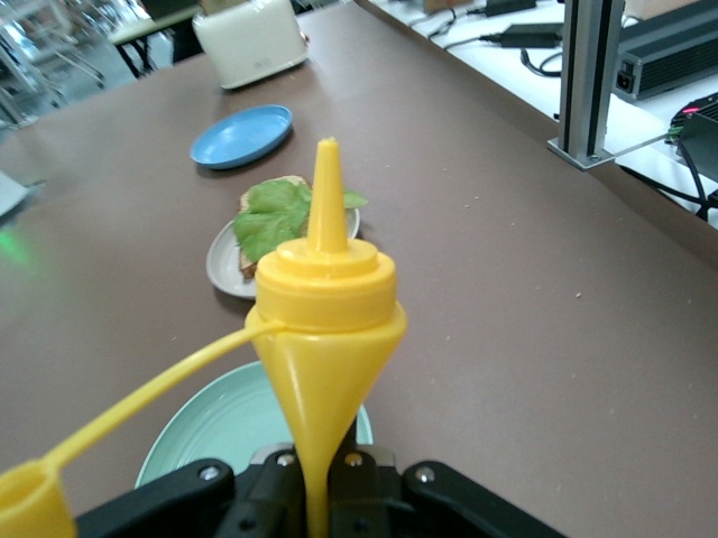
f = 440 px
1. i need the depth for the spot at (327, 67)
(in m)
1.021 meters
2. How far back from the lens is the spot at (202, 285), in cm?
55.5 centimeters
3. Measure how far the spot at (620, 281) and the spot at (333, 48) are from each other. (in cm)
97.8 centimeters
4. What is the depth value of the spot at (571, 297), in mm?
397 millimeters
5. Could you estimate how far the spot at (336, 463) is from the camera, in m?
0.116 meters
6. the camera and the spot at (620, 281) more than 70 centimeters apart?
no
